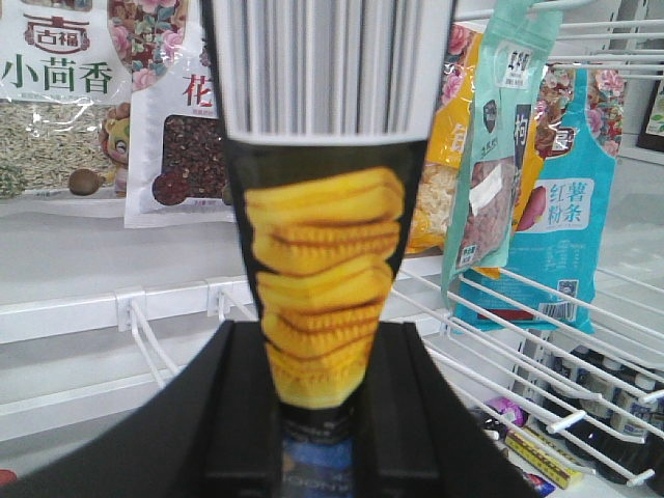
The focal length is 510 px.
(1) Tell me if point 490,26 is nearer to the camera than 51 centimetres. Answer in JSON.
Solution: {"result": true}
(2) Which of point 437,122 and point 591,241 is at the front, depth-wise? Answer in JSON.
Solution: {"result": "point 437,122"}
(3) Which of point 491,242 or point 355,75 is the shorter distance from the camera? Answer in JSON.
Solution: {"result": "point 355,75"}
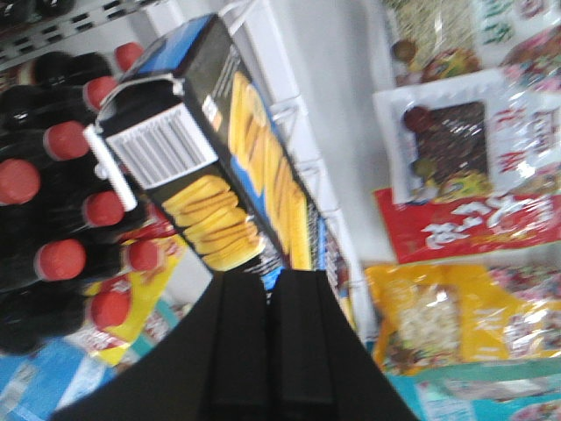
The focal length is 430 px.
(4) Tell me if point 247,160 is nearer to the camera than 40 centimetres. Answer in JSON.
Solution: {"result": true}
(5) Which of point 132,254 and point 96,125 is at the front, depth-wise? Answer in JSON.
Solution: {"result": "point 96,125"}
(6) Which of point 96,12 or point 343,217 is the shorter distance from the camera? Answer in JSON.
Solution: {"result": "point 96,12"}
